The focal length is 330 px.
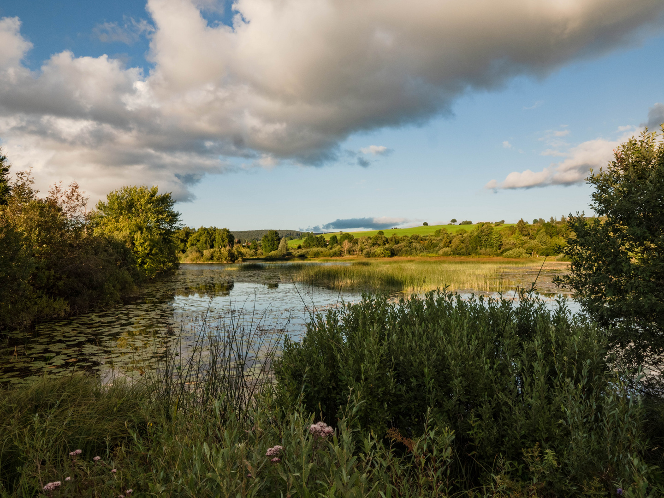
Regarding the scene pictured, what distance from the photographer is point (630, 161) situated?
17.8 ft

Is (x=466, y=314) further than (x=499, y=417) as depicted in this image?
Yes

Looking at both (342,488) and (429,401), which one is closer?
(342,488)

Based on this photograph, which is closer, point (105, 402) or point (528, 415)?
point (528, 415)

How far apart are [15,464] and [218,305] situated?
12.0 meters

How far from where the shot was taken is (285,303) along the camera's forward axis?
1504 centimetres

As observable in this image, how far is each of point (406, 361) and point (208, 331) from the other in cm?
805

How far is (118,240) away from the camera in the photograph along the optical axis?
2139 centimetres

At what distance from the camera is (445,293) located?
472 cm

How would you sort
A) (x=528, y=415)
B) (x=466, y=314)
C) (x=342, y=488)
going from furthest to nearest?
(x=466, y=314)
(x=528, y=415)
(x=342, y=488)

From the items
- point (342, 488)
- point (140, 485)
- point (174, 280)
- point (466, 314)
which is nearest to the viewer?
point (342, 488)

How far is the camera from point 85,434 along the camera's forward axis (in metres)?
3.44

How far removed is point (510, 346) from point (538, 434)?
827 mm

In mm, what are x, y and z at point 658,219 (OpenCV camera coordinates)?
(4726, -431, 4844)

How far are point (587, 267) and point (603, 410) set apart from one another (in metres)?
3.92

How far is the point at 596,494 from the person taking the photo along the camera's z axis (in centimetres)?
200

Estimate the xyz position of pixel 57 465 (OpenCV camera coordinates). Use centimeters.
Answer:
(-230, 182, 281)

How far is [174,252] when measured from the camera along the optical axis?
36469 millimetres

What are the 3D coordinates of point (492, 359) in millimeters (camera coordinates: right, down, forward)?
(1594, 1103, 3326)

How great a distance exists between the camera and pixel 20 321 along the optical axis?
10.6 m

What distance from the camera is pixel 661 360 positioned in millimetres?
4801

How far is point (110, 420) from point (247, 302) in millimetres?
11561

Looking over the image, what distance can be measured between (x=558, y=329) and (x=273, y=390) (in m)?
3.22
